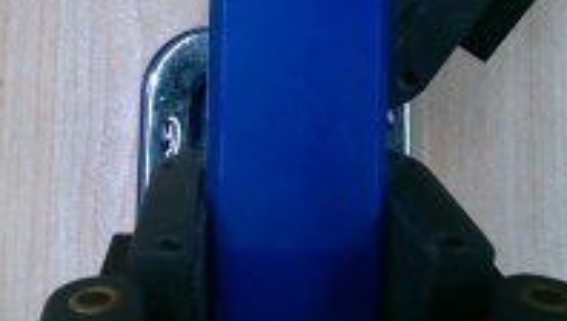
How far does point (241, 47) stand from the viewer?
0.073 meters

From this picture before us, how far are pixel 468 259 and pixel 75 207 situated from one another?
0.094 metres

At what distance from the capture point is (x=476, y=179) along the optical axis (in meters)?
0.144

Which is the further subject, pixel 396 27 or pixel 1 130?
pixel 1 130

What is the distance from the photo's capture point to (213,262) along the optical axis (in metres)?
0.075

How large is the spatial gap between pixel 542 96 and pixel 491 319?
0.297 feet

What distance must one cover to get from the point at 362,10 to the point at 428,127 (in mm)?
74

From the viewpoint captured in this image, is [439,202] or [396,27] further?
[396,27]

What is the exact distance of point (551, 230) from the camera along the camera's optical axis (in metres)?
0.144

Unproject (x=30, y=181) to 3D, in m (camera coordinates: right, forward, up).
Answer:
(-0.057, 0.136, -0.005)

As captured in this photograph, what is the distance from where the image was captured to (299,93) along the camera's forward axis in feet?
0.243

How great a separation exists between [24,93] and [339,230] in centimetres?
9.3

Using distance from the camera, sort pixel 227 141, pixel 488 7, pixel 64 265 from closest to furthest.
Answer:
pixel 227 141 → pixel 488 7 → pixel 64 265

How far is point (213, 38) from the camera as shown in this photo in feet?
0.243

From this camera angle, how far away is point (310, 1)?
74mm

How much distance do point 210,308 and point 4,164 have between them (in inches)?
3.23

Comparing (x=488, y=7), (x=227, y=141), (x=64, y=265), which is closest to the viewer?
(x=227, y=141)

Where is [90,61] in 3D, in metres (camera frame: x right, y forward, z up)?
(-0.044, 0.139, 0.023)

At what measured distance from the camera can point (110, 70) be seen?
13.9 centimetres

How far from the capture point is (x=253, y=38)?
73mm

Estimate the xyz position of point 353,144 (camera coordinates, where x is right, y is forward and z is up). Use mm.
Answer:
(8, 75, 2)

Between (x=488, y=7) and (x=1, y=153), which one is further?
(x=1, y=153)

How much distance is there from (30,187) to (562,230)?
11.9cm
